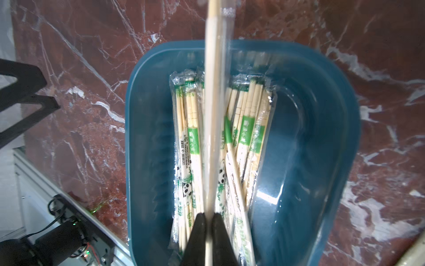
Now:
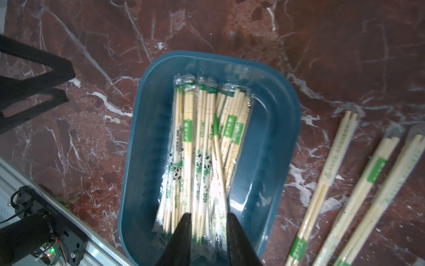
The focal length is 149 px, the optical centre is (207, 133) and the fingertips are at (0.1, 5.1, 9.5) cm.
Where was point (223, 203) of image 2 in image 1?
[244, 222]
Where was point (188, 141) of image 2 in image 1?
[196, 153]
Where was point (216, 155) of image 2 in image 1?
[231, 167]
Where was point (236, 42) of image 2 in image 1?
[247, 14]
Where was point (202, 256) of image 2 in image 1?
out of view
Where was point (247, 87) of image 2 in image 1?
[266, 76]
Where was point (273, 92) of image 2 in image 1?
[304, 79]
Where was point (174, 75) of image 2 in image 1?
[169, 74]
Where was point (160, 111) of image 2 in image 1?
[162, 118]
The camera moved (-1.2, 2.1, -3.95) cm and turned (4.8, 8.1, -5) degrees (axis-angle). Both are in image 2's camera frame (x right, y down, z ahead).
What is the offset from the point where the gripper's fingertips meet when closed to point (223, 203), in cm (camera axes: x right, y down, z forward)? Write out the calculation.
In image 1: (244, 222)
Lens distortion: small
Corrected for the turn = (244, 222) rotated by (-4.8, -8.1, 5) degrees = (215, 240)
Parallax in y = 240 − 203 = 37 px
Pixels from centre = 240 − 133 = 107 px
Depth = (focal length × move down − pixels from centre × move ahead) ÷ parallax = (149 × 2.1 − 107 × (-3.95)) ÷ 37 = (312.9 − (-422.65)) ÷ 37 = 735.55 ÷ 37 = 19.9 cm
Right of the camera ≈ 2.0 cm
Down from the camera ≈ 8.7 cm
From the fingertips = (right, down, depth) − fingertips = (2.0, 8.7, 19.9) − (0.1, 5.1, 9.5) = (1.9, 3.6, 10.4) cm
If I closed now, would that point be between the fingertips? no
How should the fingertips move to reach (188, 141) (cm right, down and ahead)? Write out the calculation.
In image 1: (196, 153)
Lens distortion: small
Corrected for the turn = (196, 153) rotated by (-4.8, -8.1, 5) degrees = (172, 164)
Parallax in y = 164 − 141 = 23 px
Pixels from centre = 164 − 133 = 31 px
Depth = (focal length × move down − pixels from centre × move ahead) ÷ parallax = (149 × 2.1 − 31 × (-3.95)) ÷ 23 = (312.9 − (-122.45)) ÷ 23 = 435.35 ÷ 23 = 18.9 cm
Right of the camera = (x − centre x) × depth ÷ focal length = (188 − 207) × 18.9 ÷ 149 = -2.4 cm
Down from the camera = (y − centre y) × depth ÷ focal length = (141 − 133) × 18.9 ÷ 149 = 1.0 cm
From the fingertips = (right, down, depth) − fingertips = (-2.4, 1.0, 18.9) − (0.1, 5.1, 9.5) = (-2.5, -4.1, 9.4) cm
If I closed now, would that point be between the fingertips? no
